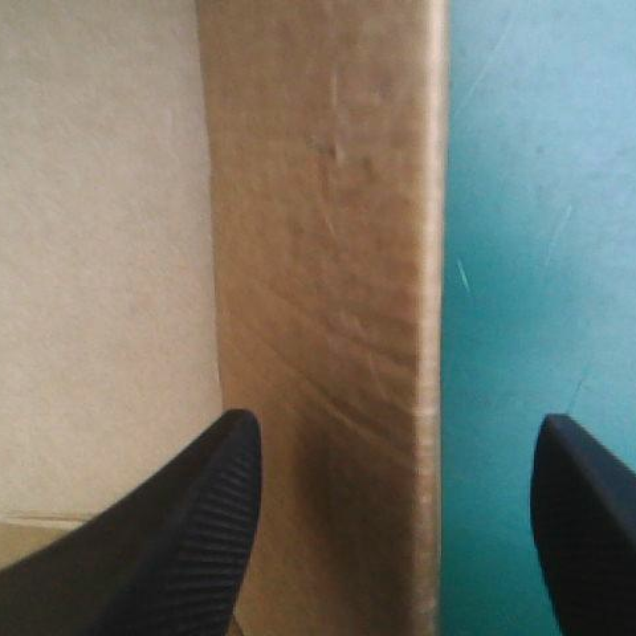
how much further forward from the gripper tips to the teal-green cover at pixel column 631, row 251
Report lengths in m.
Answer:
I'd say 0.076 meters.
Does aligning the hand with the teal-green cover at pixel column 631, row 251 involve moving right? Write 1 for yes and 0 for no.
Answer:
1
